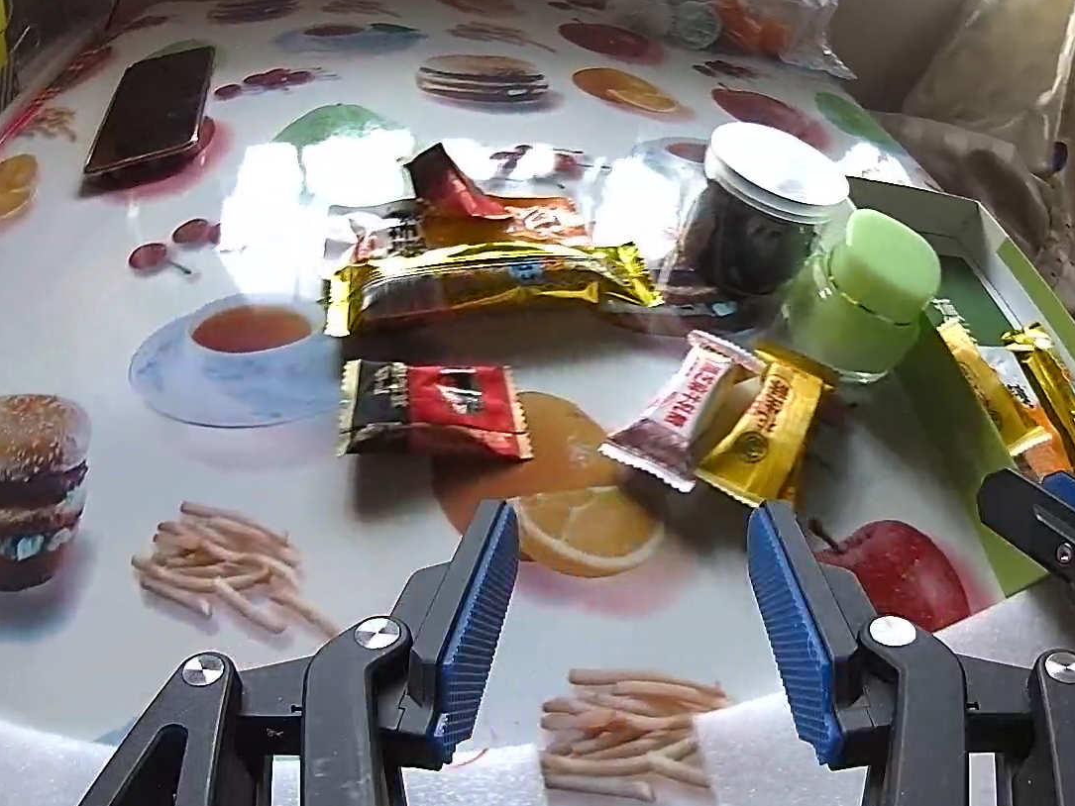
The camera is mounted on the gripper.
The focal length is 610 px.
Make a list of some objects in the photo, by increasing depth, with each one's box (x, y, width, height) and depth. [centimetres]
1. red black snack packet: [338, 359, 195, 101], 18.6 cm
2. yellow candy packet: [697, 344, 136, 163], 21.2 cm
3. long gold snack packet: [326, 242, 336, 96], 22.1 cm
4. yellow candy packet: [936, 318, 115, 140], 23.5 cm
5. green lidded jar: [784, 209, 156, 174], 24.1 cm
6. clear jar with white lid: [683, 122, 166, 175], 25.3 cm
7. red black snack packet: [406, 144, 106, 76], 25.3 cm
8. black smartphone: [82, 46, 133, 132], 27.0 cm

